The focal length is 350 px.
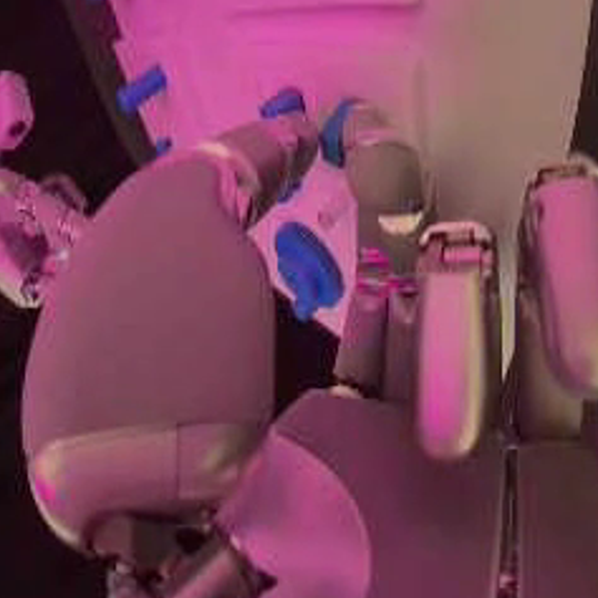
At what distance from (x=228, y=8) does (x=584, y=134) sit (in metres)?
0.159

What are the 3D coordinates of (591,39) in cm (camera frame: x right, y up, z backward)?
(8.1, 5.2, -5.9)

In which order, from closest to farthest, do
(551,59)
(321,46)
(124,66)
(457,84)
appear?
(551,59)
(457,84)
(321,46)
(124,66)

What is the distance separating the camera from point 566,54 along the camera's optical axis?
0.066m

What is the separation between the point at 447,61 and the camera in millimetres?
92

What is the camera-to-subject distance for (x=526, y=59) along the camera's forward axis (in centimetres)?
7.5

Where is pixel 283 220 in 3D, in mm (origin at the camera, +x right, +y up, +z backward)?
(-11, 43, -238)

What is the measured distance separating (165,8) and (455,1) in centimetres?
19.2

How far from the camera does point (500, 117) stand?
0.092 m

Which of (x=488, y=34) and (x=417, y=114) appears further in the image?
(x=417, y=114)

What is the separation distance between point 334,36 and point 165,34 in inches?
6.08

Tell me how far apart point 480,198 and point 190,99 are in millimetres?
204

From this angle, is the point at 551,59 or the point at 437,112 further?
the point at 437,112

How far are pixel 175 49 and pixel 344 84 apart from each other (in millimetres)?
148

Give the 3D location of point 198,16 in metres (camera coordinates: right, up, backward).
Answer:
(-0.061, 0.126, -0.162)

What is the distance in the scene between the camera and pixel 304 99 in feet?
0.470

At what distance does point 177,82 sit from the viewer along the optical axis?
0.737 ft

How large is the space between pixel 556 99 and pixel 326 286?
0.570ft

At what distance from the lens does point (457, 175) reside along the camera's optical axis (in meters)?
0.117

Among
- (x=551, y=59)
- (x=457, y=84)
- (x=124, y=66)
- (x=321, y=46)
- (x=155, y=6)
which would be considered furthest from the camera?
(x=124, y=66)

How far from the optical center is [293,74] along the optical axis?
0.458 feet

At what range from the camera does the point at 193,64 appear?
19.6cm

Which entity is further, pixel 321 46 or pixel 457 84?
pixel 321 46
